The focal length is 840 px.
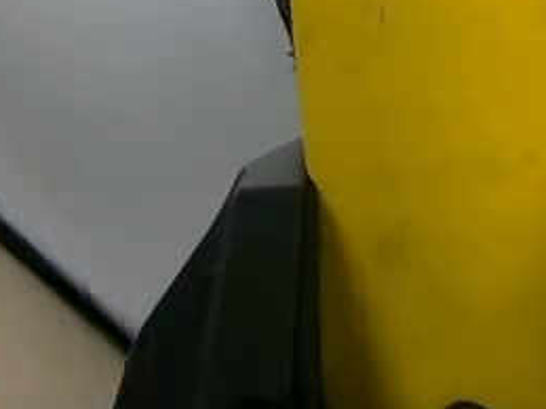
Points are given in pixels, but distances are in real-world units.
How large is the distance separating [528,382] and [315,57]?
3.9 centimetres

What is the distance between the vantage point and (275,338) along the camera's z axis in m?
0.068

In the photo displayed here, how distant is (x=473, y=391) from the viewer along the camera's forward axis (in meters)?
0.080

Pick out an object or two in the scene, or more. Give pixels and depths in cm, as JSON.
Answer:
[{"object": "eraser", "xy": [420, 112], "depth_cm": 8.4}]

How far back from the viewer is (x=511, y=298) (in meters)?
0.080

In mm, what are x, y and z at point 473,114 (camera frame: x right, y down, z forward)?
(21, -9, 84)

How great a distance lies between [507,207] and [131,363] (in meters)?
0.038

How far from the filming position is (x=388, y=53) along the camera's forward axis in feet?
0.283

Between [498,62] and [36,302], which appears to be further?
[36,302]

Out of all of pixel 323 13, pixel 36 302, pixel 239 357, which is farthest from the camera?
pixel 36 302

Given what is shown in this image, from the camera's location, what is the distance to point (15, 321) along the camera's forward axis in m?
0.176

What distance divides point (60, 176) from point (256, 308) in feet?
0.371

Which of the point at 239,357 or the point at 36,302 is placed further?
the point at 36,302

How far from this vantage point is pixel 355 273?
0.082 meters

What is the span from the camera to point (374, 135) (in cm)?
8.4

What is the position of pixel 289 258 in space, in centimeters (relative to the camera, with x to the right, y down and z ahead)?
(0.2, 0.5, 7.5)

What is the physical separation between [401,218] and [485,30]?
0.074ft

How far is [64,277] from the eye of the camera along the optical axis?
176 millimetres
